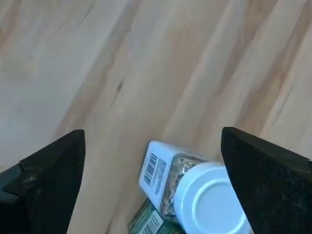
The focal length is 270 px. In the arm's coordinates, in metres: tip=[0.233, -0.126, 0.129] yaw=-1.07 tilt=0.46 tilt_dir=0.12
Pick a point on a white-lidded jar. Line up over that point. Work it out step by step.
White-lidded jar: pixel (207, 202)
Where the gripper would land: (110, 124)
Error right in the image ≈ 0.041 m
Error up in the image ≈ -0.038 m
Image right, in the arm's axes = (cos(yaw), sin(yaw)) = (cos(-1.07), sin(-1.07)) = (0.480, -0.877)
Image up, in the arm's axes = (-sin(yaw), cos(yaw)) = (0.877, 0.480)
Move = error right × image right + error up × image up = 0.041 × (0.480, -0.877) + (-0.038) × (0.877, 0.480) = (-0.014, -0.054) m
New position = tip + move = (0.233, -0.126) + (-0.014, -0.054) = (0.219, -0.180) m
Distance to move = √((-0.014)² + (-0.054)²) = 0.056 m
Lined up before the move (within 0.02 m)? 0.056 ≥ 0.02, so no
